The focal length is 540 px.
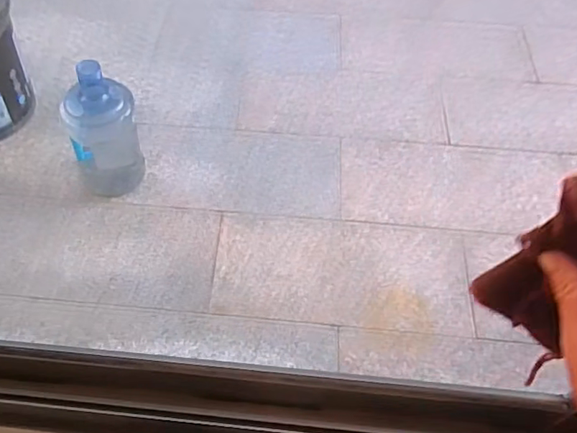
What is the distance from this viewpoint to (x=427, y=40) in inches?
74.72

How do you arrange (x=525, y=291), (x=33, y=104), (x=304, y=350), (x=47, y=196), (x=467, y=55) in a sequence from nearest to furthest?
(x=525, y=291)
(x=304, y=350)
(x=47, y=196)
(x=33, y=104)
(x=467, y=55)

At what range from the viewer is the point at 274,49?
72.01 inches

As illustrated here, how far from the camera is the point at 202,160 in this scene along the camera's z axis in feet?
4.942

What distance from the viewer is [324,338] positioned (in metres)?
1.211

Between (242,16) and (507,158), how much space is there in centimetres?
99.1

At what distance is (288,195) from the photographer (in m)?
1.464

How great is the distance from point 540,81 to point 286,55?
76.8cm

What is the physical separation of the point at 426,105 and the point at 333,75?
0.289 meters

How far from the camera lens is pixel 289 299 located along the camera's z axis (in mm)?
1269

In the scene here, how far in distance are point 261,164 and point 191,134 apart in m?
0.222

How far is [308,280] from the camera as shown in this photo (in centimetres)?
130.2

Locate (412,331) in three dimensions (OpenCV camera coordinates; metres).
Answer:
(0.276, 0.261, 1.250)

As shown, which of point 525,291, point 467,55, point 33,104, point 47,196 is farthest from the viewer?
point 467,55

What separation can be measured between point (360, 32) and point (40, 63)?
101.8 centimetres

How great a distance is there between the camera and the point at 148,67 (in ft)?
5.719

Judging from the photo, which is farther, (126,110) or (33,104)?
(33,104)

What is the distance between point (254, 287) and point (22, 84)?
0.854m

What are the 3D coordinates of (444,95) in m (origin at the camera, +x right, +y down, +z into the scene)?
(0.456, -0.353, 1.750)

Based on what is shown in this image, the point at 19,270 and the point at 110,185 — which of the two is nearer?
the point at 19,270

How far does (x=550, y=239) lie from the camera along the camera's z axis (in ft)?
1.174

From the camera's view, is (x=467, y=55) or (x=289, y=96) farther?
(x=467, y=55)

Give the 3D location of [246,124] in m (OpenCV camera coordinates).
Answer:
(-0.124, -0.260, 1.608)
